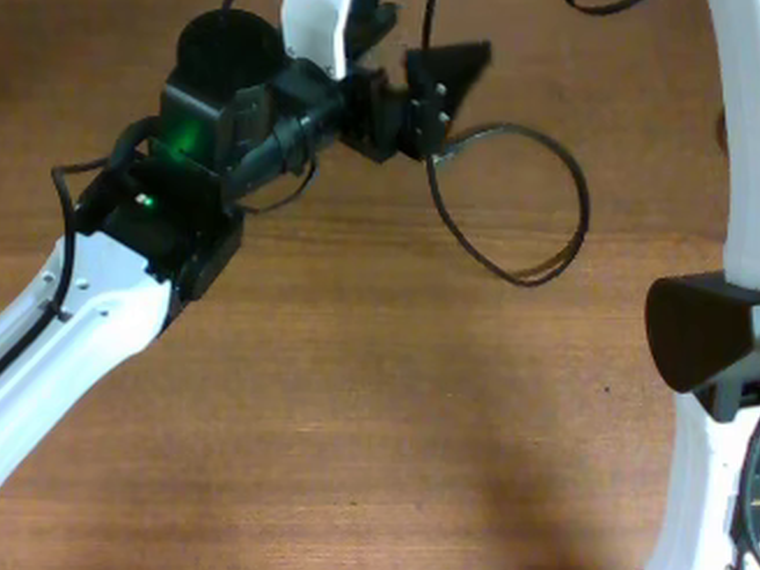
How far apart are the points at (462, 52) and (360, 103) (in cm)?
7.1
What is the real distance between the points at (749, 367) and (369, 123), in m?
0.248
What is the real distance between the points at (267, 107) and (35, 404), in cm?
19.5
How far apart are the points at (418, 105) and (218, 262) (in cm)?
15.1
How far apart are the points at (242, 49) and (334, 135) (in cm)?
11.5
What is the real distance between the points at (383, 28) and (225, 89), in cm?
22.9
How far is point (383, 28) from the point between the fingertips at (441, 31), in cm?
4.7
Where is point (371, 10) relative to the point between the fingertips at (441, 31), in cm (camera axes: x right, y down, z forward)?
-4.4, -1.7, 1.6
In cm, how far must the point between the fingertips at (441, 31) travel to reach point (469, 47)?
5.5
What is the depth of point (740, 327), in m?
0.489
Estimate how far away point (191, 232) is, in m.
0.573
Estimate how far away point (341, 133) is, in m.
0.649
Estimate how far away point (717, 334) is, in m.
0.513
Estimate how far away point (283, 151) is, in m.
0.624
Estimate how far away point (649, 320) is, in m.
0.593
